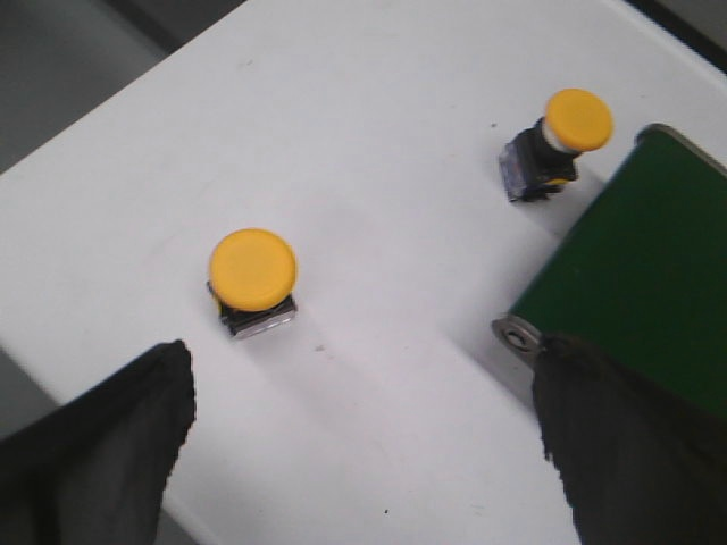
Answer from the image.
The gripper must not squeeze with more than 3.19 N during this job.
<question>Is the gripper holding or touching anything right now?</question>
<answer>No, the gripper is open with nothing between its fingers.</answer>
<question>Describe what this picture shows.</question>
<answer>Two small dark pieces with round orange tops sit on a white surface near a green, belt-like object, with dark gripper fingers at the bottom of the view.</answer>
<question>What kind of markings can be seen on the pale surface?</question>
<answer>Small dark specks and scuffs</answer>
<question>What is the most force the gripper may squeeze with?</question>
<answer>The gripper may squeeze with at most 3.19 N.</answer>
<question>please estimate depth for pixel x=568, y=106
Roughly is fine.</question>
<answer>31 centimetres</answer>
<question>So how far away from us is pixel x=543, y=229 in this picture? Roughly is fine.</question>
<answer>36 centimetres</answer>
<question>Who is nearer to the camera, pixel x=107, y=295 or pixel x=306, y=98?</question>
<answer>Pixel x=107, y=295</answer>
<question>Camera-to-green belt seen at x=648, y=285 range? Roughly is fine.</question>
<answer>28 centimetres</answer>
